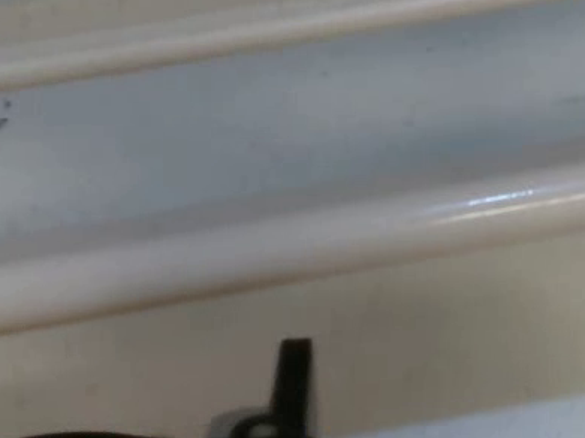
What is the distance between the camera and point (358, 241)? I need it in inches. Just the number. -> 7.3
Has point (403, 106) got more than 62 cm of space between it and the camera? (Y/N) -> N
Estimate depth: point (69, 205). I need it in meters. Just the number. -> 0.338
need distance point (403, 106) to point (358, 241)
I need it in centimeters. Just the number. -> 16.8
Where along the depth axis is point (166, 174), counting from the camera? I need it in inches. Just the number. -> 13.4
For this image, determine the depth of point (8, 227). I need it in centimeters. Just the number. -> 33.6
